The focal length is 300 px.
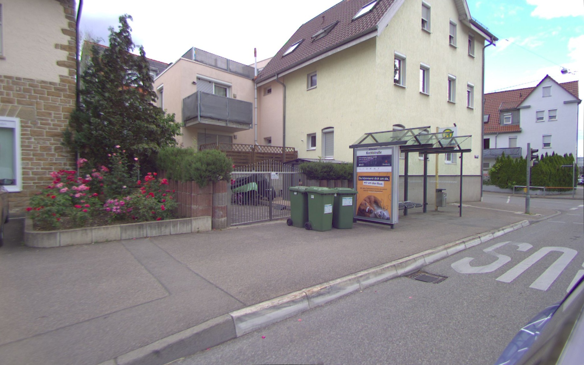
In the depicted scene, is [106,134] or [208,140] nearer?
[106,134]

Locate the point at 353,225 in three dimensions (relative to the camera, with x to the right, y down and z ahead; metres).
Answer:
(1.81, 1.24, 8.34)

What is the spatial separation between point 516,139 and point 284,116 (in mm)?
33683

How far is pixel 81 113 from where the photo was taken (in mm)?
9629

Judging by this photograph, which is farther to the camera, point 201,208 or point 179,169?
point 179,169

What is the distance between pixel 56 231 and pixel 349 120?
11201mm

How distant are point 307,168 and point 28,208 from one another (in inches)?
278

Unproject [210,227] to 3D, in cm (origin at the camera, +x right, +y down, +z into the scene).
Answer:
(-188, 114, 736)

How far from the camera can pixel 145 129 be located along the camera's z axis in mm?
10782

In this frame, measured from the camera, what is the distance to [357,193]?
890cm

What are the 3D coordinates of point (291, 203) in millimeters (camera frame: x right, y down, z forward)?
(103, 635, 8310)

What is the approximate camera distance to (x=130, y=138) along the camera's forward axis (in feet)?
31.4

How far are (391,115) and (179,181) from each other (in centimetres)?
917

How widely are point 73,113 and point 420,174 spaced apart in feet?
46.1

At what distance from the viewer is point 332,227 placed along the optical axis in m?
8.04

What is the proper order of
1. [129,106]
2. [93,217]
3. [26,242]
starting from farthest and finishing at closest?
1. [129,106]
2. [93,217]
3. [26,242]

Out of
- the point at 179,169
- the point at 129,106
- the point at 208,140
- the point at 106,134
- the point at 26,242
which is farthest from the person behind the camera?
the point at 208,140

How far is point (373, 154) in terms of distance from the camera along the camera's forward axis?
8498mm

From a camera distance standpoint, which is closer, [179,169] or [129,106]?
[179,169]

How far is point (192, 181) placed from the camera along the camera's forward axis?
746cm

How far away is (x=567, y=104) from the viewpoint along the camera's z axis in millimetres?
33179

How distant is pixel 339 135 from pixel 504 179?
76.4 feet

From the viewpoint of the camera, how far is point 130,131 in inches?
371
